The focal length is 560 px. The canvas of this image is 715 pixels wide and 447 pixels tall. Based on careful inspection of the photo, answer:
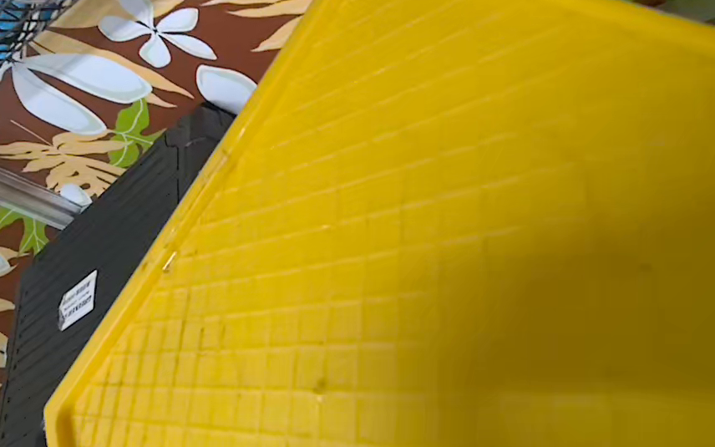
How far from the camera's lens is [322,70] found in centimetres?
16.9

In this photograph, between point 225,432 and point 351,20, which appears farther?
point 351,20

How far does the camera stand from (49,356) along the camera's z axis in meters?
0.536

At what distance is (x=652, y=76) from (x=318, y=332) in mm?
83

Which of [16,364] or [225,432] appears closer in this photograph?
[225,432]

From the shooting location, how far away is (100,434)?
18.1 centimetres

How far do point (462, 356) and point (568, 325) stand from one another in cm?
2.0

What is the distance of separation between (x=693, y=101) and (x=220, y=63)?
43.0 centimetres

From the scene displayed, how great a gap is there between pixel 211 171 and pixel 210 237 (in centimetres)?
2.1

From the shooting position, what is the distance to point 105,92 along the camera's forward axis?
0.537 metres

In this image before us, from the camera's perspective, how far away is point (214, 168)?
0.602 feet

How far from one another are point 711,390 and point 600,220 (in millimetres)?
29

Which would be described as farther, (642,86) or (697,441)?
(642,86)

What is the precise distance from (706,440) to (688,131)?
45 mm

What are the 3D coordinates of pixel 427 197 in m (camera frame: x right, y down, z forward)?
(0.014, -0.006, 0.131)

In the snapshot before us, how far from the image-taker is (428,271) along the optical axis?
0.125m

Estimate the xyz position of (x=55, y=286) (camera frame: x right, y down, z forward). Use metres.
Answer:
(-0.334, 0.066, 0.577)

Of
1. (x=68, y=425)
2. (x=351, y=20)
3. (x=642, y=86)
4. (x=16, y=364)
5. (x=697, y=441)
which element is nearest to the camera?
(x=697, y=441)

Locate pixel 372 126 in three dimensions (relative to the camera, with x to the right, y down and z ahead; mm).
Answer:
(3, -24, 149)

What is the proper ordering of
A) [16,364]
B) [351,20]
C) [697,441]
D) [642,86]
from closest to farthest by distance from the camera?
[697,441] < [642,86] < [351,20] < [16,364]

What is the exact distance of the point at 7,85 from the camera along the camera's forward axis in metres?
0.536

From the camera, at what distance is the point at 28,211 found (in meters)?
0.797

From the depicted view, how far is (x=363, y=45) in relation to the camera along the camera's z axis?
0.161 meters
